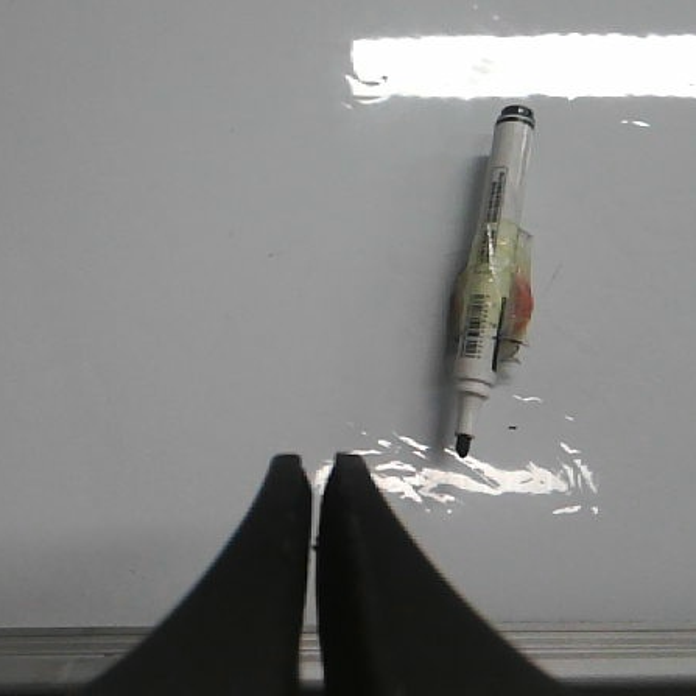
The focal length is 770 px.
the marker horizontal side vs hand ... Right
fingertip plane to the marker ... 16.0 cm
